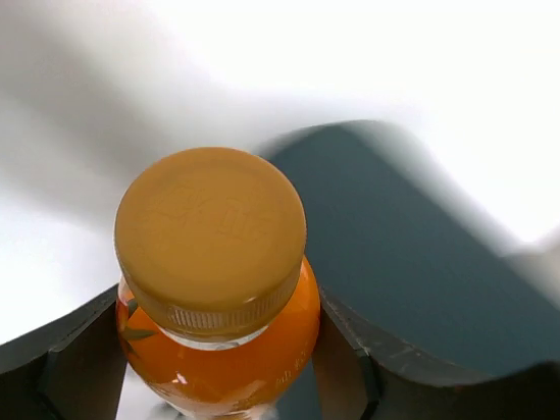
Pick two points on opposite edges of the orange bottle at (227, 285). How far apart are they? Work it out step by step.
True span ~ 6.2 cm
Edges: (118, 288), (315, 283)
Apparent span = sqrt((315 - 118)**2 + (288 - 283)**2) = 197 px
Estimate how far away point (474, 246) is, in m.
0.208
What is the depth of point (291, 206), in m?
0.087
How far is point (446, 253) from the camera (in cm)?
20.8
